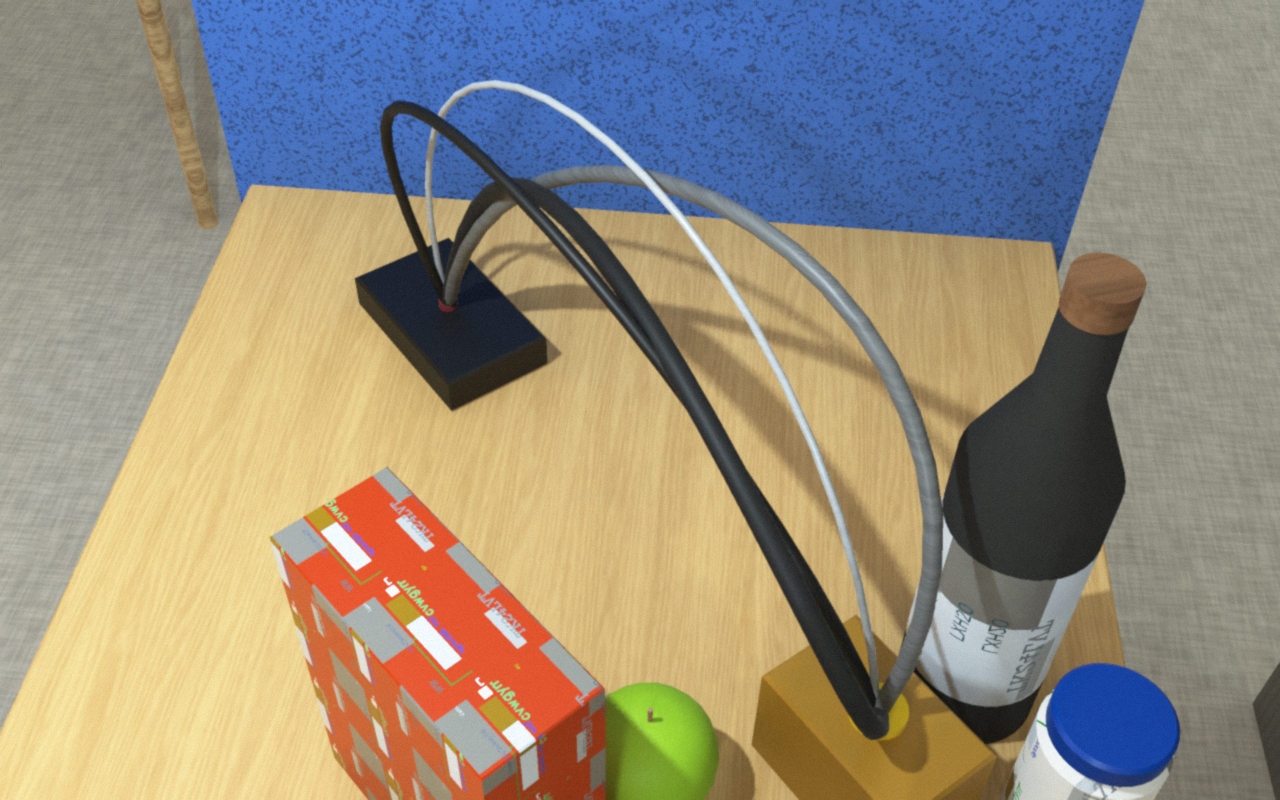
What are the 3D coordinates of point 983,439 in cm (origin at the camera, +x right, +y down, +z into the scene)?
(15.3, 1.8, 61.3)

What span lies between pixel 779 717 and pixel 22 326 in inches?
58.16

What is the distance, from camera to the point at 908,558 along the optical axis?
822 millimetres

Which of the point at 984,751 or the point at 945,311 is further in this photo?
the point at 945,311

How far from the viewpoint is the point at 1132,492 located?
1674 millimetres

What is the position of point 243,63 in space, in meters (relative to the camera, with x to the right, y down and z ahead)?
(-0.280, -0.237, 0.972)

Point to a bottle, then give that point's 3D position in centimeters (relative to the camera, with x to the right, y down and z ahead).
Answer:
(1031, 509), at (17.0, 4.8, 60.0)

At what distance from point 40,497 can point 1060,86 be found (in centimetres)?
126.8

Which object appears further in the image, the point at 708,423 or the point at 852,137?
the point at 852,137

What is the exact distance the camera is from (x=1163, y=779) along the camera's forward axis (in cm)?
62.1

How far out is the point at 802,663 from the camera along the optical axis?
687 mm

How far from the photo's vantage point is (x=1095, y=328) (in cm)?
54.4

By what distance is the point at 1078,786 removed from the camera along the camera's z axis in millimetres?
618

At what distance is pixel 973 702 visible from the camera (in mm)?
707

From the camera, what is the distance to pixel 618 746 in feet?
2.184

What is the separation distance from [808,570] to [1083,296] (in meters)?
0.183

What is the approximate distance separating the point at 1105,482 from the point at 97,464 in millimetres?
1380

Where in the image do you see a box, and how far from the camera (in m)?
(433,660), 0.545 m

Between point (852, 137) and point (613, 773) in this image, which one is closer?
point (613, 773)
